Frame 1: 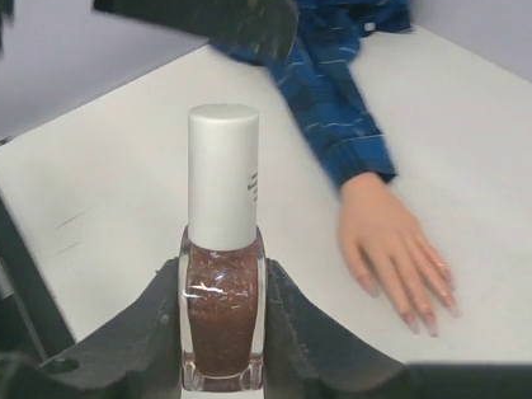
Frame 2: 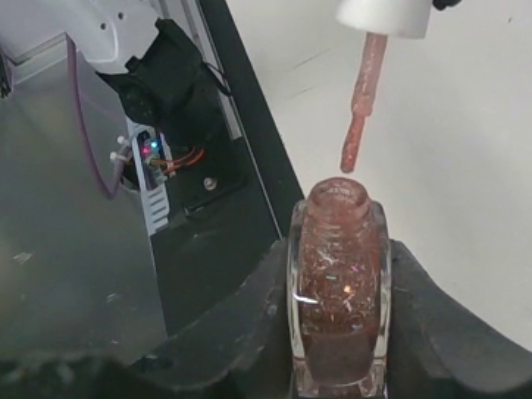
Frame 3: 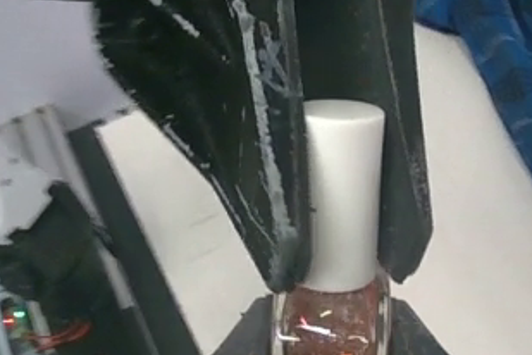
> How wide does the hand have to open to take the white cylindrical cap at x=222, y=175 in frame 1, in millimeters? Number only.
16
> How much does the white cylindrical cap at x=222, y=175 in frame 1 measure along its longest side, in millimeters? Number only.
34
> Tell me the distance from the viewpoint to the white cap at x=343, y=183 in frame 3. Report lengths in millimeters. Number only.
105
